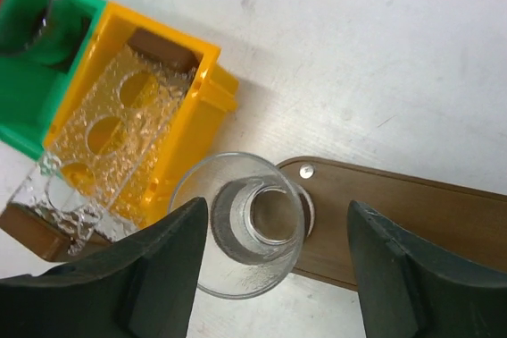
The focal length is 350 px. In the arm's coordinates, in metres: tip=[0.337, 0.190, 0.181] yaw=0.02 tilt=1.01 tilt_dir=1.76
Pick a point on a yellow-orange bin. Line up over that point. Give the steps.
Yellow-orange bin: at (210, 98)
Spot straight below the gripper: (300, 208)
Gap right in the picture ≈ -0.089 m
Gap up in the picture ≈ 0.090 m
Picture right, in the arm's axes = (cos(yaw), sin(yaw)) = (cos(0.02), sin(0.02)) = (1.000, 0.020)
Picture up, in the arm's axes = (-sin(yaw), cos(yaw)) = (-0.020, 1.000)
Move = gap right × picture right + gap up × picture up = -0.089 × (1.000, 0.020) + 0.090 × (-0.020, 1.000) = (-0.091, 0.088) m
Goal = tip + move = (0.337, 0.190) + (-0.091, 0.088) = (0.246, 0.278) m
Length of the move = √((-0.091)² + 0.088²) = 0.127 m
Lined up already (within 0.02 m)? 0.127 ≥ 0.02, so no
